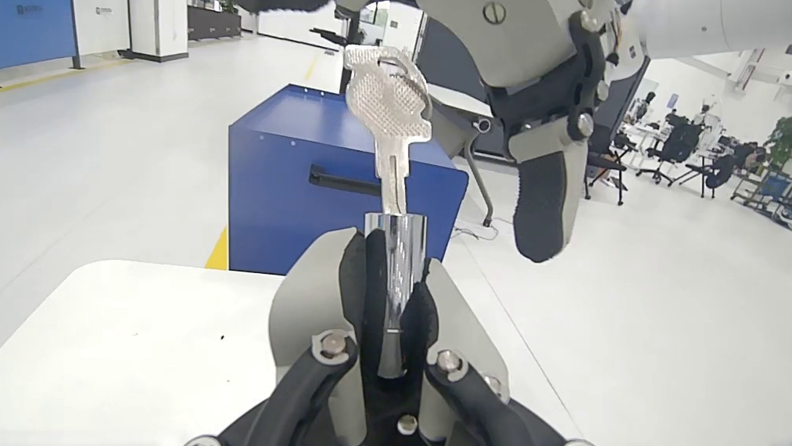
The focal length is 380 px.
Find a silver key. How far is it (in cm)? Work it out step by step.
Pixel: (388, 101)
Endpoints: (386, 47), (391, 213)
Size in pixels = sqrt((391 - 386)^2 + (213 - 47)^2) = 166 px
Real size: about 5.2 cm
Distance from the camera = focal length * real size / size in pixels = 380 * 5.2 / 166 = 11.9 cm
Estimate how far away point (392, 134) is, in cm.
11.7
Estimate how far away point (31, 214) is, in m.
1.63
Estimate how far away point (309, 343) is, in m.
0.09
